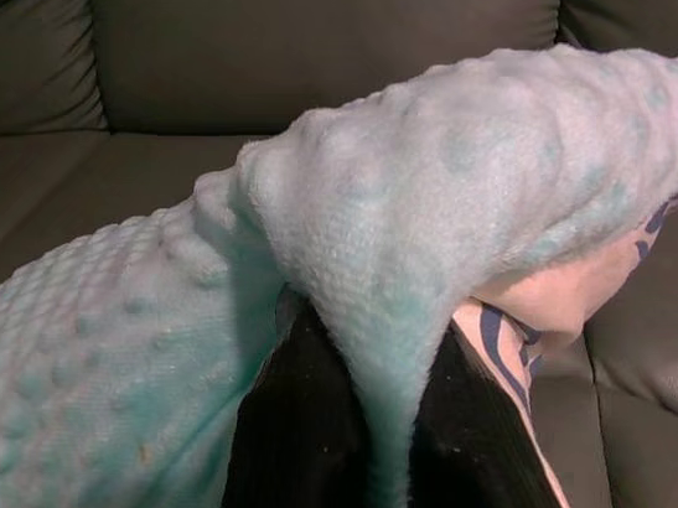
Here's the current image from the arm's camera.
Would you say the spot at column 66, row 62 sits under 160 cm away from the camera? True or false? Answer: True
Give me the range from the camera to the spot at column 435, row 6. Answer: Approximately 50.9 cm
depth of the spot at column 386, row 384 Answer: Approximately 6.3 cm
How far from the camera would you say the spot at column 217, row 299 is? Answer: Approximately 10.9 cm
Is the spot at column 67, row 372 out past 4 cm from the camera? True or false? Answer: True
